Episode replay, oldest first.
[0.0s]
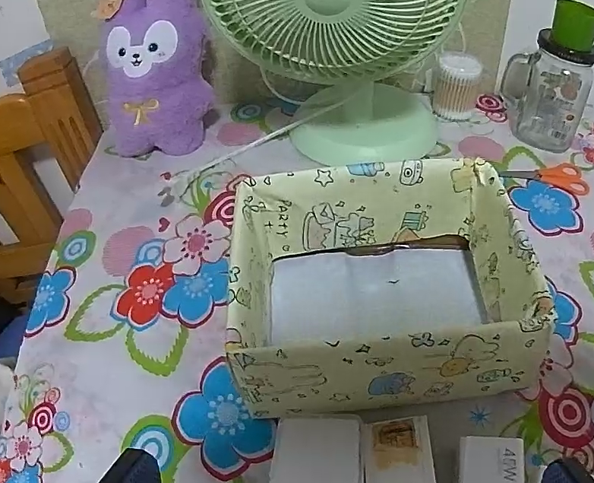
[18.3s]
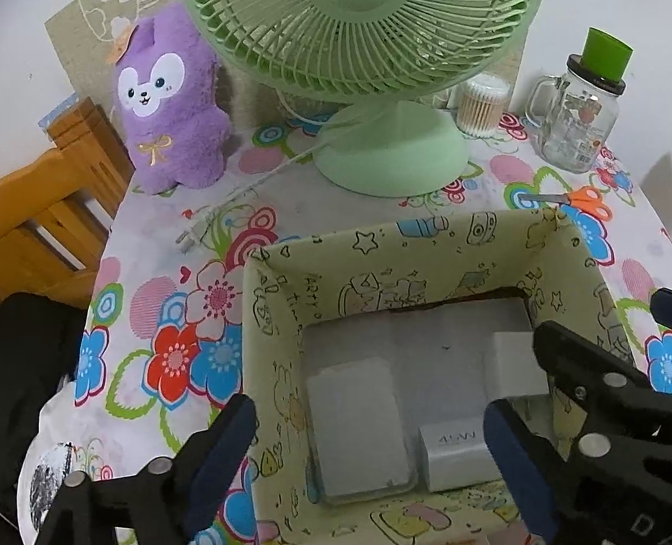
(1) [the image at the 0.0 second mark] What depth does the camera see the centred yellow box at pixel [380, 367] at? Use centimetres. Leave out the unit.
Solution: 25.8
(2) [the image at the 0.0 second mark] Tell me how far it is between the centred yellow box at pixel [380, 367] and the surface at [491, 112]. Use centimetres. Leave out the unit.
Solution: 45.0
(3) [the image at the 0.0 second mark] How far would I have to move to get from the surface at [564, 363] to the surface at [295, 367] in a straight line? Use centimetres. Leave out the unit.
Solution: 22.7
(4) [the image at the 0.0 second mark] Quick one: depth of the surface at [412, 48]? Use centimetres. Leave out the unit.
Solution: 37.3
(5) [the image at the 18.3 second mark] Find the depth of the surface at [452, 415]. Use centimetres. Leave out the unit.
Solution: 20.0
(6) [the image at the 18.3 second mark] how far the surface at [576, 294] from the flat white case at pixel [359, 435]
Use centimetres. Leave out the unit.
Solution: 15.6
